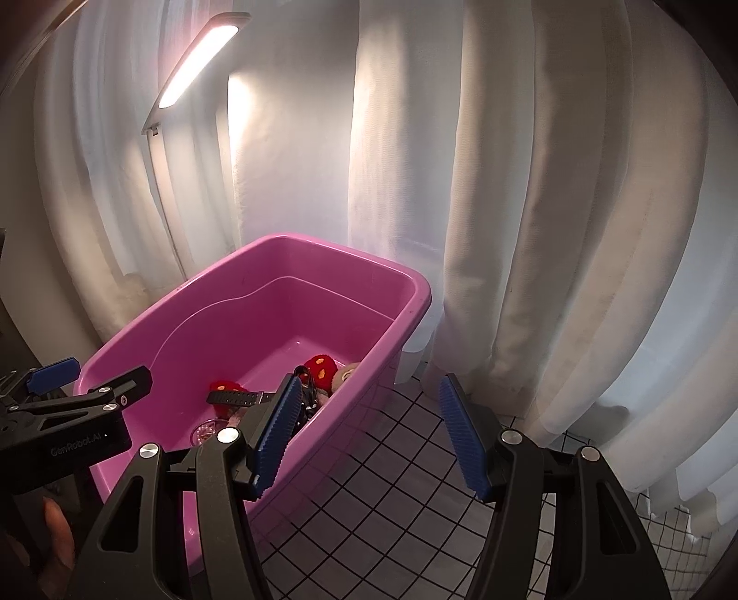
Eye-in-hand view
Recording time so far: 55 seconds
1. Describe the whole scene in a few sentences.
A pink plastic tub holding a few small items, some of them red, sits on a white surface with a dark grid. Pale curtains hang behind it, and a lit lamp stands at the upper left. Black gripper parts with blue pads reach in from the bottom and left.
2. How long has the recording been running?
The recording has been running for 55 seconds.
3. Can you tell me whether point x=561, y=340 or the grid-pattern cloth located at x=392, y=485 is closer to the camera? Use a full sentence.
When point x=561, y=340 and the grid-pattern cloth located at x=392, y=485 are compared by distance to the camera, the closer is point x=561, y=340.
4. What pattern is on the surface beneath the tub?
It has a grid of dark lines on a white background.
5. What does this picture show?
It shows black grippers with blue pads near a pink plastic tub with small items in it, in front of pale curtains.
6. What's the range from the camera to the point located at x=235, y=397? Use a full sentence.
Seen from the camera, the point located at x=235, y=397 lies at a depth of 0.317 m.
